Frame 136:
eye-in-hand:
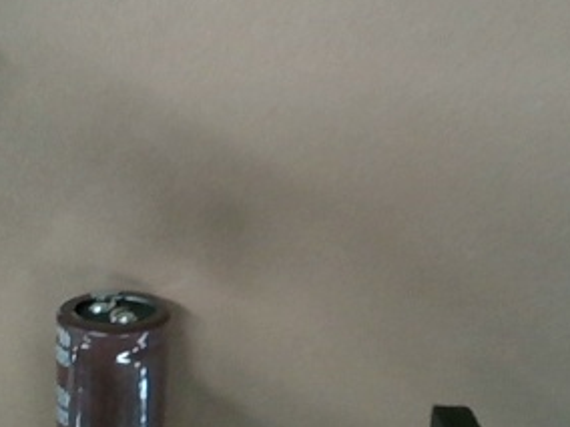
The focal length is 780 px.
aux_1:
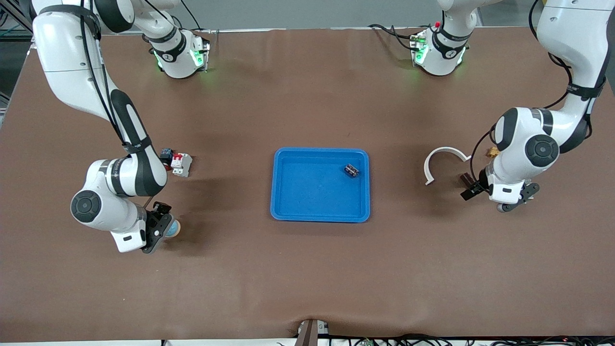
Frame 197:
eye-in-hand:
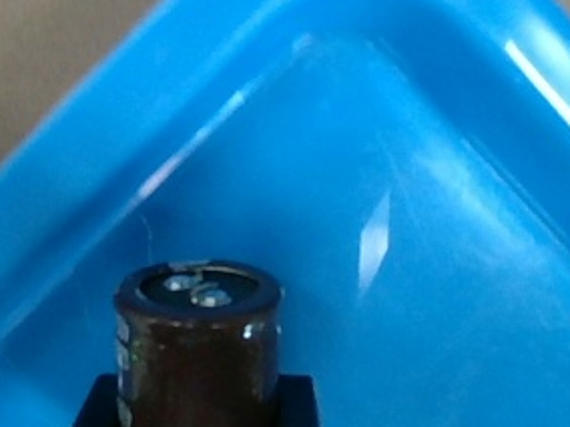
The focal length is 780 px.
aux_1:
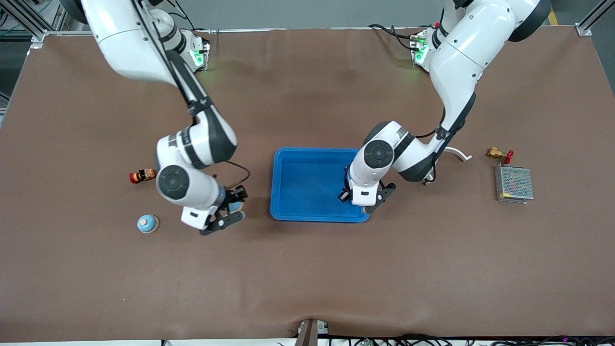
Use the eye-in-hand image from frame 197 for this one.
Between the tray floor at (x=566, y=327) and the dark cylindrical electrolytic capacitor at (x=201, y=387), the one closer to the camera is the dark cylindrical electrolytic capacitor.
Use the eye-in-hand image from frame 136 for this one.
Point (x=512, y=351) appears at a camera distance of 8.5 in.
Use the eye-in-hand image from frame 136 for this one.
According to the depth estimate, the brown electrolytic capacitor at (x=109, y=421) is 7.9 in from the camera.
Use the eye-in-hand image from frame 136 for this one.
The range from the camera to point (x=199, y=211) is 8.4 in.
